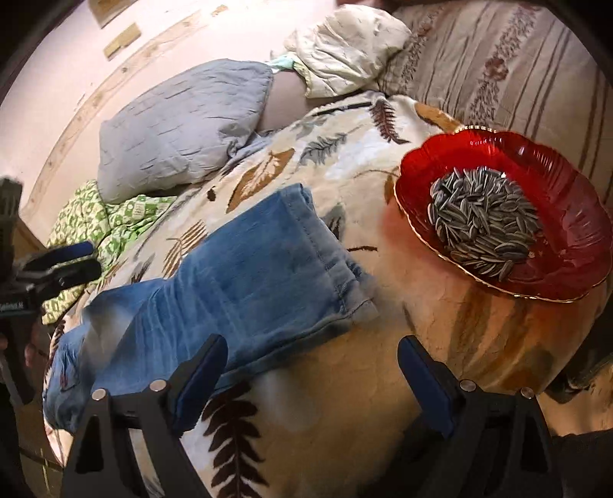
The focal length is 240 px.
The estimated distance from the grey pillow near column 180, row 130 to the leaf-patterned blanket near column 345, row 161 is 41.1cm.
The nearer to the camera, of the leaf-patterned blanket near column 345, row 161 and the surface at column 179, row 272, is the surface at column 179, row 272.
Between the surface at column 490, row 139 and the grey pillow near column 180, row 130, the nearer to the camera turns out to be the surface at column 490, row 139.
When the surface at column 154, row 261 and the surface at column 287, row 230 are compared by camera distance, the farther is the surface at column 154, row 261.
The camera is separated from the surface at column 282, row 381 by 15.4cm.
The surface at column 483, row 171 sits 18.3cm from the camera.
